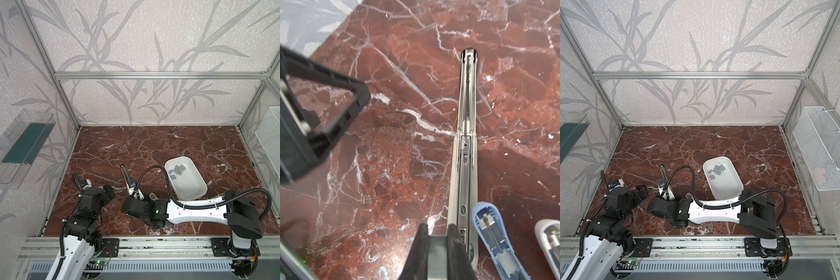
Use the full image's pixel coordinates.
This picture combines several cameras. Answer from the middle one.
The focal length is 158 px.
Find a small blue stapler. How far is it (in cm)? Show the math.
Position in the image: (496, 237)
Edges: (487, 249), (508, 239)
Size in pixels = sqrt((508 - 487)^2 + (249 - 239)^2) = 23 px
Actual size ≈ 2.4 cm
Depth = focal length * actual size / size in pixels = 158 * 2.4 / 23 = 16.5 cm
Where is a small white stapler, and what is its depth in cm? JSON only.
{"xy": [557, 244], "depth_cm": 15.1}
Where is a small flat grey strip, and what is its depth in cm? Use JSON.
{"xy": [439, 247], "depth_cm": 7.5}
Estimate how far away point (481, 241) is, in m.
0.182
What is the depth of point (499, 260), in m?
0.161
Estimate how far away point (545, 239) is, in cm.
15.2
